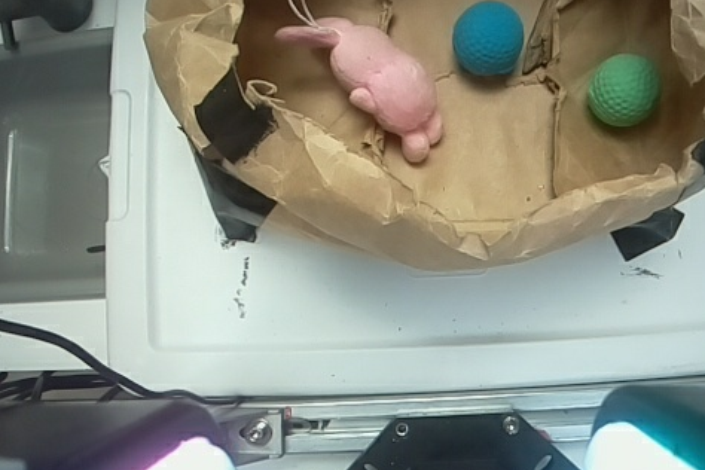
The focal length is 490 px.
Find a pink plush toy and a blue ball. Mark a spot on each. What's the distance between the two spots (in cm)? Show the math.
Pink plush toy: at (388, 85), depth ≈ 26.1 cm
Blue ball: at (487, 33), depth ≈ 27.1 cm
Gap in the image plane ≈ 6.5 cm
Depth gap = 27.1 − 26.1 = 1.0 cm
Total distance = √(gap in the image plane² + depth gap²) = √(6.5² + 1.0²) = 6.6 cm
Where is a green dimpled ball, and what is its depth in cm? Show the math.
Location: (626, 82)
Edge pixels: (623, 54), (623, 127)
Size in pixels = 127 − 54 = 73 px
Physical size ≈ 4.0 cm
Distance from the camera = focal length × physical size / size in pixels = 490 × 4.0 / 73 = 26.8 cm
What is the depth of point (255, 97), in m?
0.18
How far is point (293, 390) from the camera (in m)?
0.29
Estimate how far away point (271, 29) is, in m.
0.31
